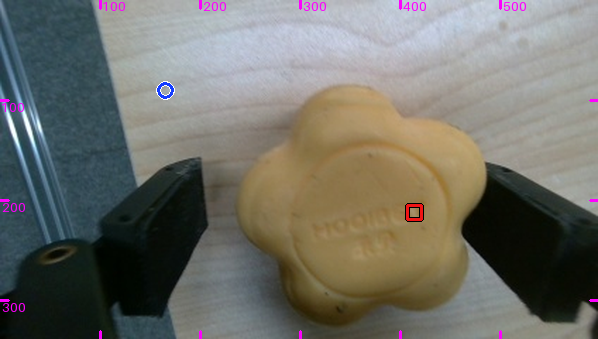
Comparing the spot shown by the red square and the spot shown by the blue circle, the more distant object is the spot shown by the blue circle.
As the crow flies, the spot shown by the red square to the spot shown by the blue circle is 87 millimetres.
